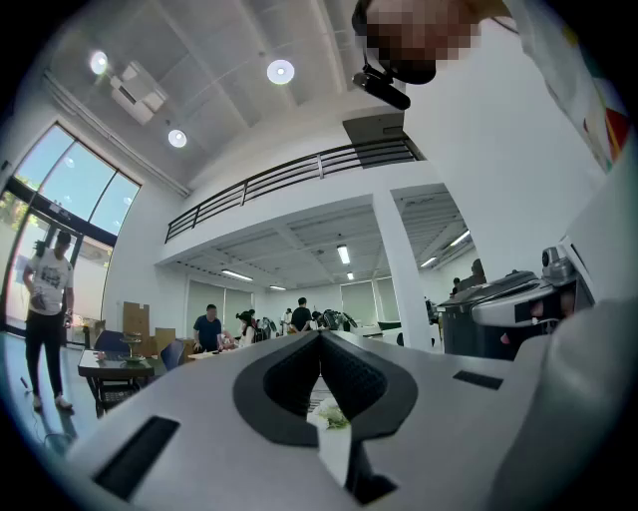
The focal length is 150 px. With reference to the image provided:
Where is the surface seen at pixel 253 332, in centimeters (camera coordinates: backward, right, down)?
(-253.3, -121.9, 140.8)

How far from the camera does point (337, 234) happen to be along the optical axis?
10.029ft

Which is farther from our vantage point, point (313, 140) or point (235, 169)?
point (235, 169)

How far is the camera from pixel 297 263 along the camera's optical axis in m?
4.372

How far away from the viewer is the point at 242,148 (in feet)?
10.562

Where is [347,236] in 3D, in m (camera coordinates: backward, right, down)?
(-3.171, 0.612, -0.466)

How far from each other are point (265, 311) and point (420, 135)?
325.24 inches

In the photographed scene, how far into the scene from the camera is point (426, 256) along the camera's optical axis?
5.197m

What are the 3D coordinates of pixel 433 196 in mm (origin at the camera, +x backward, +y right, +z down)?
(-2077, 1920, -1038)

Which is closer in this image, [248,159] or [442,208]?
[442,208]

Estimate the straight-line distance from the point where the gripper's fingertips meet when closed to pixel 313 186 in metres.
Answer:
2.149

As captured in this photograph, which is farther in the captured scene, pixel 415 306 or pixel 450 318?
pixel 415 306

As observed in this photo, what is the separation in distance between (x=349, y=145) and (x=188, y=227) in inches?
152.73

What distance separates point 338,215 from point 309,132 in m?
2.318

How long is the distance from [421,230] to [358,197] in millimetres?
2456

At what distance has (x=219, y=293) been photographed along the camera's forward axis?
5123 millimetres

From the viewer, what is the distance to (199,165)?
137.39 inches

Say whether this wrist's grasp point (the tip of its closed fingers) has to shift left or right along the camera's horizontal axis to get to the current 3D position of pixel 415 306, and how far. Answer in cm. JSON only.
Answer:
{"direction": "right", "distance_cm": 88.6}

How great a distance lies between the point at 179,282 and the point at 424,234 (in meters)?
7.081

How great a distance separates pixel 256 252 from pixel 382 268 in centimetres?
466.6

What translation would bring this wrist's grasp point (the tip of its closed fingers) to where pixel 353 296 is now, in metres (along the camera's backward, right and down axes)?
(-6.522, 1.561, 1.724)

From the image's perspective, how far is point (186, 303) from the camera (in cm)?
368.7

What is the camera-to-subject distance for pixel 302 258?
13.199 ft

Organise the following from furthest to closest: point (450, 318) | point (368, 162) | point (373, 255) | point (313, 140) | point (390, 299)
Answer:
1. point (390, 299)
2. point (373, 255)
3. point (313, 140)
4. point (368, 162)
5. point (450, 318)

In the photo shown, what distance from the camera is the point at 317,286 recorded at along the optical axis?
276.70 inches

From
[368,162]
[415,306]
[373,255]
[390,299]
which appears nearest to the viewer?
[415,306]

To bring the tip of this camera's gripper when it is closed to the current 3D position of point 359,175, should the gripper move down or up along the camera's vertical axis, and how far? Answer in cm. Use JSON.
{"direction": "up", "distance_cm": 116.3}
